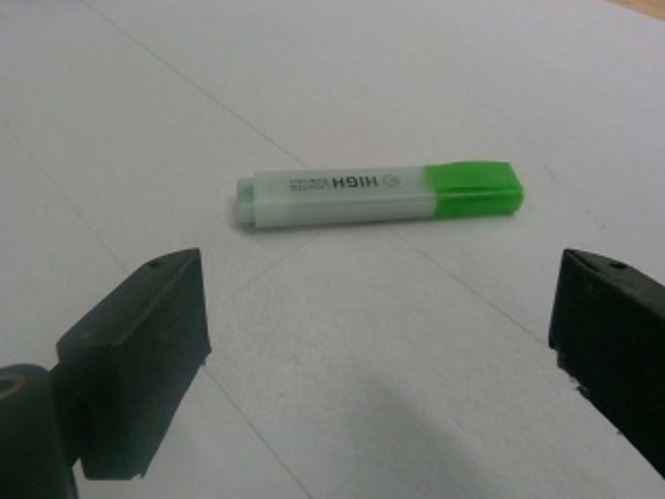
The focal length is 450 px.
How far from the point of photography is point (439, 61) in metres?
0.282

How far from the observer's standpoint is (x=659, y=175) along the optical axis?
22.0 centimetres

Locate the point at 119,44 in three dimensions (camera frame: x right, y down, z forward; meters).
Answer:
(-0.135, -0.130, 0.285)

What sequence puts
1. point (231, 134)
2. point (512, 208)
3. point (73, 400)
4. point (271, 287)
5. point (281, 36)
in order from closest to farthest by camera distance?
point (73, 400) < point (271, 287) < point (512, 208) < point (231, 134) < point (281, 36)

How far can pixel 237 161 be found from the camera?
21.9 cm

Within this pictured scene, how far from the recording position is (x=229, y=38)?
293mm

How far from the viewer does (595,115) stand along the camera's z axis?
0.819 ft

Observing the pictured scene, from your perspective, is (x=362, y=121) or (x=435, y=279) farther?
(x=362, y=121)

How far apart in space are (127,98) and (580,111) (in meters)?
0.253

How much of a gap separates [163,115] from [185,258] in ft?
0.578

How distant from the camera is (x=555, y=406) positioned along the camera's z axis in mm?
148

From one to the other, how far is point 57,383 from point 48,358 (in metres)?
0.108

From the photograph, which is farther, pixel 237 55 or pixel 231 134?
pixel 237 55

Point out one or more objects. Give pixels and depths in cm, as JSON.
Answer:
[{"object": "highlighter", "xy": [381, 194], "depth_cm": 18.7}]

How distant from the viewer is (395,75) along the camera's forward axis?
26.9 centimetres

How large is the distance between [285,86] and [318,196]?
10.7 cm

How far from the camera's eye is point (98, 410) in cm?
6.6

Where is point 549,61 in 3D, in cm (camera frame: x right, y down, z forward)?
(13.8, -12.0, 28.4)
